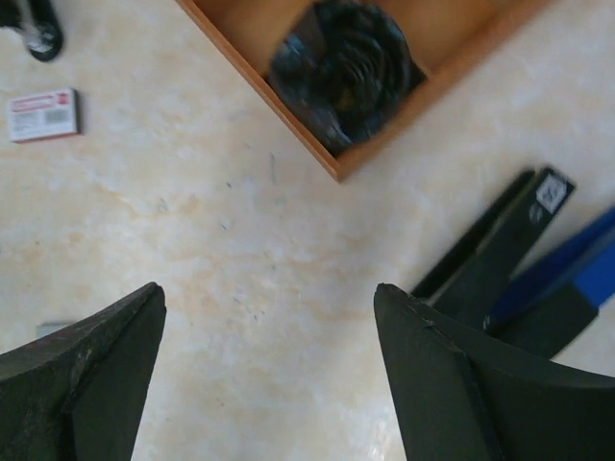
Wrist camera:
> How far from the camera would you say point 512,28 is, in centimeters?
approximately 29.2 centimeters
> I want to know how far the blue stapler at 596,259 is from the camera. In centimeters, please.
approximately 25.4 centimeters
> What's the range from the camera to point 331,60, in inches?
approximately 11.4 inches
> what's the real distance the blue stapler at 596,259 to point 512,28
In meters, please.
approximately 0.163 meters
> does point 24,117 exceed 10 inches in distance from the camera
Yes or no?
yes
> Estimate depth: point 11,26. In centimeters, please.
approximately 32.7 centimeters
